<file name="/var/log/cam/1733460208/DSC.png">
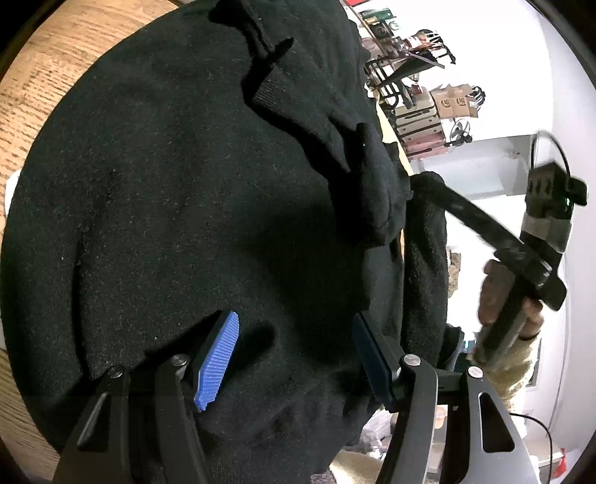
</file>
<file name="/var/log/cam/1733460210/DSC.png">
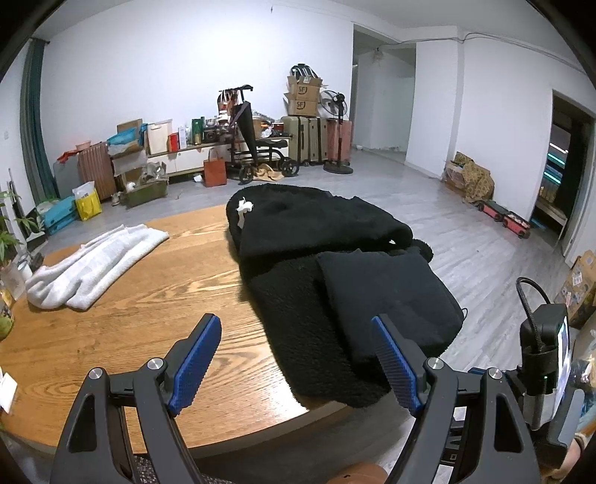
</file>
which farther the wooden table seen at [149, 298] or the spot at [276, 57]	The spot at [276, 57].
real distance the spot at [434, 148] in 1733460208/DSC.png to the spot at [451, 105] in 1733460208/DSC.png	2.2 feet.
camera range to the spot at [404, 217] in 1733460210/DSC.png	5.7 feet.
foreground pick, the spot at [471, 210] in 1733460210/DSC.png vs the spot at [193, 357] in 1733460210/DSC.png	The spot at [193, 357] in 1733460210/DSC.png.
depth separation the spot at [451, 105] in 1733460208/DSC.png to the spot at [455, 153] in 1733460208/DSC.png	4.4 feet.
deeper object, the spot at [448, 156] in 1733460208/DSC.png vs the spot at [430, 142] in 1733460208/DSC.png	The spot at [448, 156] in 1733460208/DSC.png.
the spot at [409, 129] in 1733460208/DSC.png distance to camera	7.7 feet.
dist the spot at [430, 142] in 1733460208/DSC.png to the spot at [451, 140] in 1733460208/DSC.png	1.0 feet.
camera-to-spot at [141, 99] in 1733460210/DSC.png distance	5.8 feet.
